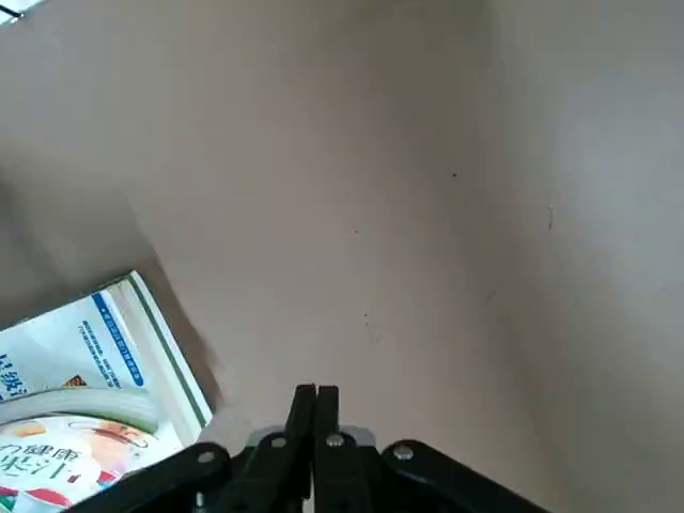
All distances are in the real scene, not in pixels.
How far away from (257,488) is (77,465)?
0.40 metres

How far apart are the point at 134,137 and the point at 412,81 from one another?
0.26 m

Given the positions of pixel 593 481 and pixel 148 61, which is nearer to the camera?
pixel 148 61

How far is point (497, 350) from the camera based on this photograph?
40.0 centimetres

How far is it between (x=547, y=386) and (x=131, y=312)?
40.2 cm

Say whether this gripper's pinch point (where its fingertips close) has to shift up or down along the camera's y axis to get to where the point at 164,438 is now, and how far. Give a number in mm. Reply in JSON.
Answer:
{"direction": "down", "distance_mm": 111}

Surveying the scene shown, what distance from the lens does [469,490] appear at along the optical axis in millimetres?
88

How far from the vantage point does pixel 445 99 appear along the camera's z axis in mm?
365

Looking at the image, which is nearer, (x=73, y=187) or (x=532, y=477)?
(x=73, y=187)

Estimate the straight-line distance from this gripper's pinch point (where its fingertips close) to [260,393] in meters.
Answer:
0.28

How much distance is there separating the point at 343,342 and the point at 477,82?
10.53 inches

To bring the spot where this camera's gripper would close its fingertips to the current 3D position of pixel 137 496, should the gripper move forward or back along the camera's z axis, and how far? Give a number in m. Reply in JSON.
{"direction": "back", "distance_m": 0.068}

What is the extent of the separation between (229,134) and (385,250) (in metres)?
0.18

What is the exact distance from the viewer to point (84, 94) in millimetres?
377

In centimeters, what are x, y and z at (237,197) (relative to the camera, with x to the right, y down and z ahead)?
(-9.8, -5.7, 38.6)

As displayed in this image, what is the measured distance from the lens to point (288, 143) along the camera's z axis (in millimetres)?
376

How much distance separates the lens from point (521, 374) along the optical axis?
0.40 metres

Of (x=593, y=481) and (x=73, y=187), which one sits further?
(x=593, y=481)

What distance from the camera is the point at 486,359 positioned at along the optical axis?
0.40 meters

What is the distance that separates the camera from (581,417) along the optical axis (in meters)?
0.41

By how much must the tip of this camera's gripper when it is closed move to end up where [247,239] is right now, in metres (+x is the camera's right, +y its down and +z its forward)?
(-0.082, -0.072, 0.236)

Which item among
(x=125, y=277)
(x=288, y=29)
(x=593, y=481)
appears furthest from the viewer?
(x=593, y=481)

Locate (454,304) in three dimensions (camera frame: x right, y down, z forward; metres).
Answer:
(0.106, 0.044, 0.394)

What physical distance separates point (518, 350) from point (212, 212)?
0.32m

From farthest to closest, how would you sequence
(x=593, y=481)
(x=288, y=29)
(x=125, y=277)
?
(x=593, y=481)
(x=125, y=277)
(x=288, y=29)

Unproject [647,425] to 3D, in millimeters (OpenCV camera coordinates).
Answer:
(301, 166, 407)

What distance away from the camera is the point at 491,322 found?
0.40 metres
